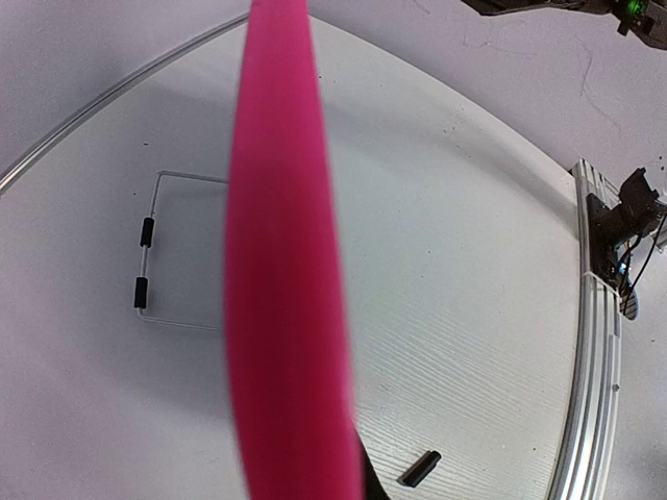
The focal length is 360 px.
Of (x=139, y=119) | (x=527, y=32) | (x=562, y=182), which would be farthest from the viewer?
(x=562, y=182)

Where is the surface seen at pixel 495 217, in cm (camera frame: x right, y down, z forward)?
(24.1, -3.7, 46.0)

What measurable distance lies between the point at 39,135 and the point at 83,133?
65 millimetres

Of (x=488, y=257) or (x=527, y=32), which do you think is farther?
(x=527, y=32)

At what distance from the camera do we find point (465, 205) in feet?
1.479

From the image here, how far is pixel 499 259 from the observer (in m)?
0.422

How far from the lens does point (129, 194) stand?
330 millimetres

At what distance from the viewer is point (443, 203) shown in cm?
44.1

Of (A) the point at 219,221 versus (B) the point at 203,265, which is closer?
(B) the point at 203,265

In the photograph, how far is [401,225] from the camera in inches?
15.87

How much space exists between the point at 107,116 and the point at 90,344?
285 millimetres

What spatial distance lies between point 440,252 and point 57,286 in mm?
406

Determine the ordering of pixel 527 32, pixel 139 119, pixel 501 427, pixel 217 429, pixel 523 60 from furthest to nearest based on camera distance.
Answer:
pixel 523 60 → pixel 527 32 → pixel 139 119 → pixel 501 427 → pixel 217 429

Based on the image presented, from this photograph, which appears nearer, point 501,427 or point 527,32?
point 501,427

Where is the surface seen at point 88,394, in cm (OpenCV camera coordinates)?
(-19.6, 12.5, 23.1)

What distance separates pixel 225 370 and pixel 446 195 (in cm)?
34.5

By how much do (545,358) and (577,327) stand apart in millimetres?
101

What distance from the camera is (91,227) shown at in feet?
0.988

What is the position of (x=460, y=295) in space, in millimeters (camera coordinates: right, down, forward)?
(153, 58, 377)

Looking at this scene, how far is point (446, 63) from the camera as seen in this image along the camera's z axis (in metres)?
0.597

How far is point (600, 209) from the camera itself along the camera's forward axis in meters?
0.539

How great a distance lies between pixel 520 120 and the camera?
0.609 metres

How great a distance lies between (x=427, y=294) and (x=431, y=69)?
478 millimetres
